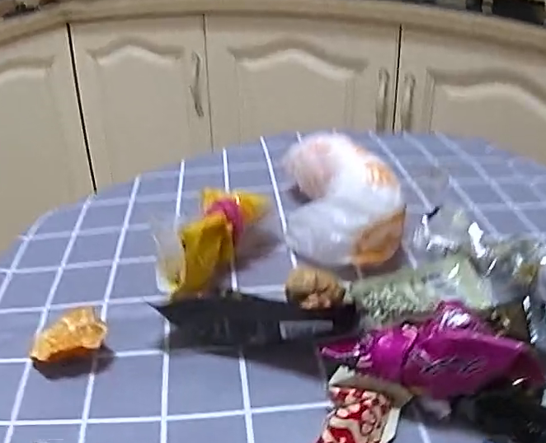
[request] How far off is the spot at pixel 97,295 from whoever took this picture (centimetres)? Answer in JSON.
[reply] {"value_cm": 25.6}
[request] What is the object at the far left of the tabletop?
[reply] It is a small, crumpled orange piece that looks like a wrapper or a bit of peel.
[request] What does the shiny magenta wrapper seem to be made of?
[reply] It seems to be made of foil or shiny plastic.
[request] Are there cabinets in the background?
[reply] Yes, there are cream-colored cabinets behind the table.
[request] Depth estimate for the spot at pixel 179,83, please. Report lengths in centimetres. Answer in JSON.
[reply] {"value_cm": 108.9}
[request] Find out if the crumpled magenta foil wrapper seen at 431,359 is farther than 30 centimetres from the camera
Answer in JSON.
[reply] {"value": false}
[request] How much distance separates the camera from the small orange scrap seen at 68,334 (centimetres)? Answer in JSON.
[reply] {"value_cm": 21.4}
